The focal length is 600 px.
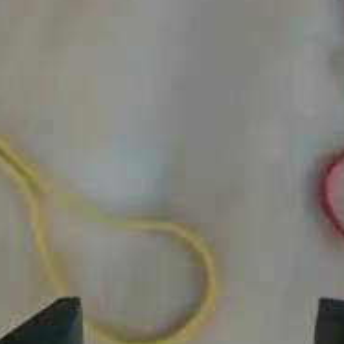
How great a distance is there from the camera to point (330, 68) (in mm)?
155

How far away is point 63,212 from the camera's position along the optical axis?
15.2cm

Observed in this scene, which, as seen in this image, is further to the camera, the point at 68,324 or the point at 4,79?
the point at 4,79

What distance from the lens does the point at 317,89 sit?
0.154m

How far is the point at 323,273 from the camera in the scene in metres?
0.150

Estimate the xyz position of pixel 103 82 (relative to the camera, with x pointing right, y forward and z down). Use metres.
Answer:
(-0.018, 0.155, -0.023)

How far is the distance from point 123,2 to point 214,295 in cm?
7.8

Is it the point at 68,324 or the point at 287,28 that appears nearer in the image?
the point at 68,324

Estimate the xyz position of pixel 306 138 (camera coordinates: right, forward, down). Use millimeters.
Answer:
(34, 153, -8)

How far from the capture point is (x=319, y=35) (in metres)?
0.155

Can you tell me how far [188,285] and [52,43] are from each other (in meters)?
0.071

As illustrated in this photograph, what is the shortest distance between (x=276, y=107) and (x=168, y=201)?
0.036 meters

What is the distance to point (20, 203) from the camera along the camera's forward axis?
15.2 centimetres

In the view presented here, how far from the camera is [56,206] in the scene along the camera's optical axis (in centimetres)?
15.2

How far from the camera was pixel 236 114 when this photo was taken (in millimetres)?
154
